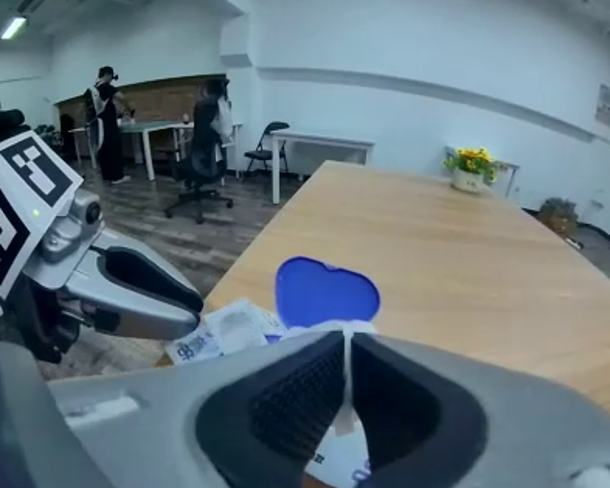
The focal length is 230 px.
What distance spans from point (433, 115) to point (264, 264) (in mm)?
2972

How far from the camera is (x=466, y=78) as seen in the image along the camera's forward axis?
1885mm

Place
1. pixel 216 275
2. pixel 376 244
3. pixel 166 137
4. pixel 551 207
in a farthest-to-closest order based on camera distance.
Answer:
pixel 166 137 → pixel 551 207 → pixel 216 275 → pixel 376 244

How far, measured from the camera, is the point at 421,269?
351mm

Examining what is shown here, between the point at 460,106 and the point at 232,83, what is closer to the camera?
the point at 460,106

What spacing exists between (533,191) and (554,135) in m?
0.869

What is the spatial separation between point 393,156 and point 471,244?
8.752 ft

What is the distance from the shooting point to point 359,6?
1.806 metres

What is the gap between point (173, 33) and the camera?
8.057 ft

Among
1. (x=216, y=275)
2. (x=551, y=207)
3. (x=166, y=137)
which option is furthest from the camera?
(x=166, y=137)

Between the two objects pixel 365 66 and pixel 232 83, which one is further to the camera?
pixel 232 83

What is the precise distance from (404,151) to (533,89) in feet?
6.316

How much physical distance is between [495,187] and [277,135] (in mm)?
2837

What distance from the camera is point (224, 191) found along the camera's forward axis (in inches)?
105.05

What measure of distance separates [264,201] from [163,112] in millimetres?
2466

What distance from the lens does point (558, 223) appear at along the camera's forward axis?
2.062m

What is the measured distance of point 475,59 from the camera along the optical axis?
5.668 feet

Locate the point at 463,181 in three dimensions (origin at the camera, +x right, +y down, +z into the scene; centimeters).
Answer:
(59.6, -23.2, 73.4)

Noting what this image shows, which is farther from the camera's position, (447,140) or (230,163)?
(230,163)

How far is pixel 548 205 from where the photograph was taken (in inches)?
85.64

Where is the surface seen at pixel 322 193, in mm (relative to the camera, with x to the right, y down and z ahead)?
(46, -141, 646)

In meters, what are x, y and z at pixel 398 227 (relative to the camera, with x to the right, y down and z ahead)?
(0.202, -0.033, 0.479)

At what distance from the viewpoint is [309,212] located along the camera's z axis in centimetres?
53.3
